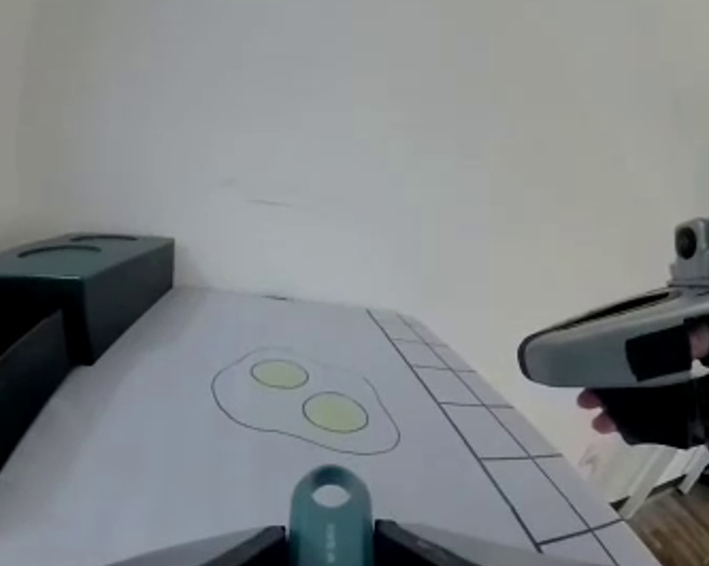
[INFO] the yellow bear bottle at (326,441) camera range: Yellow bear bottle not visible.
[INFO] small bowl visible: False.
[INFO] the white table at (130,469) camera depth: 0.111 m.
